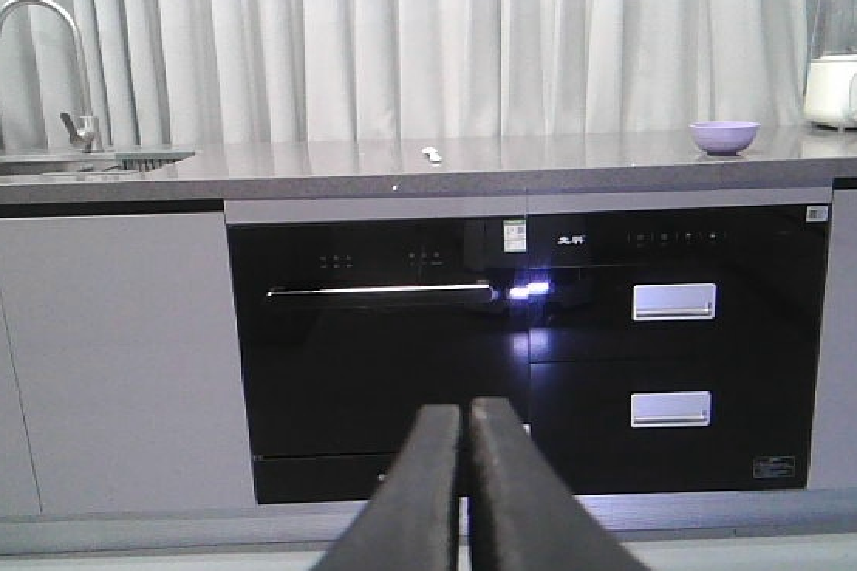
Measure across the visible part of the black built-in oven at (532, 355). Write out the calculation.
Actual span: about 115.8 cm
Opposite edges: (243, 367), (817, 345)
Span in pixels = sqrt((817 - 243)^2 + (367 - 345)^2) = 574 px
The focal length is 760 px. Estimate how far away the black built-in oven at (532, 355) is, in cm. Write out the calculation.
Distance = focal length * actual span / span in pixels = 760 * 115.8 / 574 = 153.3 cm
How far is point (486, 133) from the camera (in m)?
2.060
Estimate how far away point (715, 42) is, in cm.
202.3
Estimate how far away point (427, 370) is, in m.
1.559
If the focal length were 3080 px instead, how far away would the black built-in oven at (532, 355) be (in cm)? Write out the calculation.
Distance = focal length * actual span / span in pixels = 3080 * 115.8 / 574 = 621.4 cm
